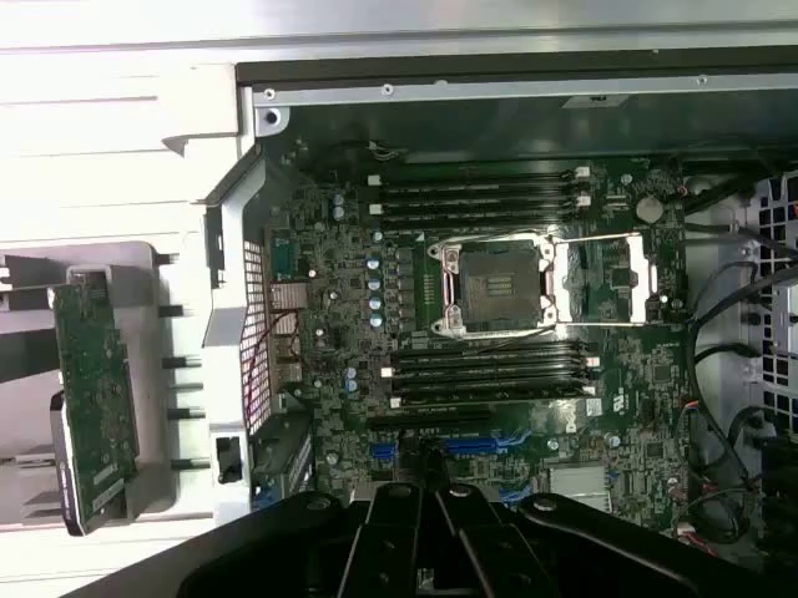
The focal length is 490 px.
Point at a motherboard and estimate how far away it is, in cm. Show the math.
Position in the image: (491, 310)
Edge pixels: (472, 164), (483, 486)
Apparent span = sqrt((483 - 472)^2 + (486 - 164)^2) = 322 px
Actual span ≈ 23.7 cm
Distance = focal length * actual span / apparent span = 490 * 23.7 / 322 = 36.1 cm
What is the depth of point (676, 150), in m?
0.350
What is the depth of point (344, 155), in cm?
32.1
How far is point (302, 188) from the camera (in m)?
0.355
